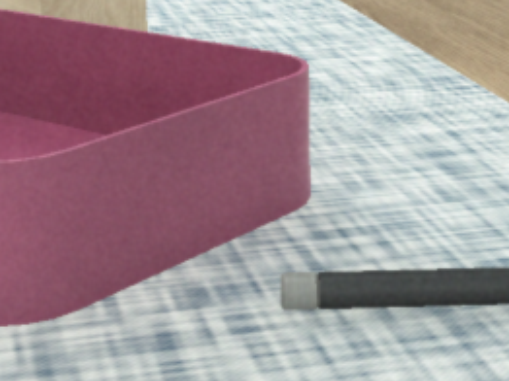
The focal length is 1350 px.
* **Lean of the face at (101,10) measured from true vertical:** 0 deg
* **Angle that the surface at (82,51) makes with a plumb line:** 0 deg
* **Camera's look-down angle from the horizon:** 19 deg
